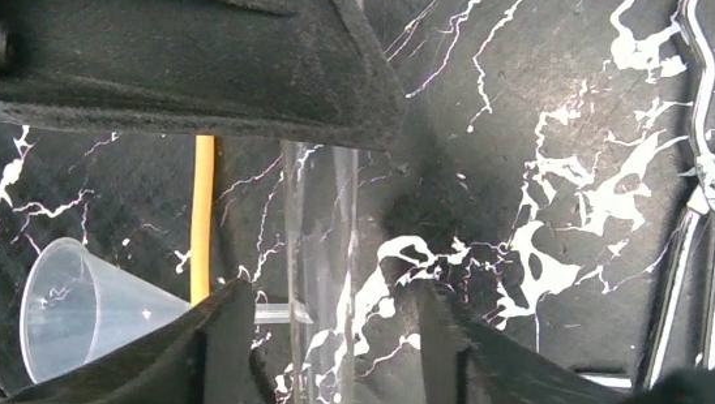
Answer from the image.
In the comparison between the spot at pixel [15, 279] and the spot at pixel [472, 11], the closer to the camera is the spot at pixel [472, 11].
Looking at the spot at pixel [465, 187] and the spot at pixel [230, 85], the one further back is the spot at pixel [465, 187].
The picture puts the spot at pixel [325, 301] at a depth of 0.141m.
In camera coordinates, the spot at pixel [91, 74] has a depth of 0.095m.
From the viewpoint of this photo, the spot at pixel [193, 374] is 0.090m away.
